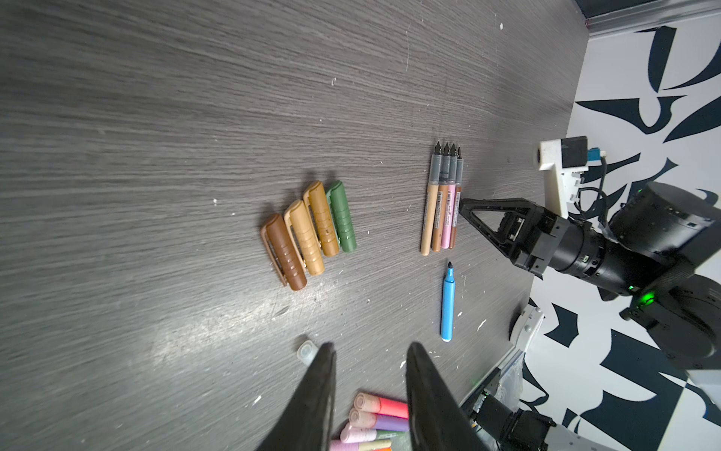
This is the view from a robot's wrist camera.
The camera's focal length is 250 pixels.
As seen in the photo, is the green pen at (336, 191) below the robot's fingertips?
no
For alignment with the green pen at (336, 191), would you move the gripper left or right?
left
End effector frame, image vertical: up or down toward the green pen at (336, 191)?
up
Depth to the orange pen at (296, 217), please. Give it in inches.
7.1 in
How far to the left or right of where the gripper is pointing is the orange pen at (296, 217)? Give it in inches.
left 2.0 in
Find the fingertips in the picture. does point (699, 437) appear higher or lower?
lower
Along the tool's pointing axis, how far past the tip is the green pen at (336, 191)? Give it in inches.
4.8 in
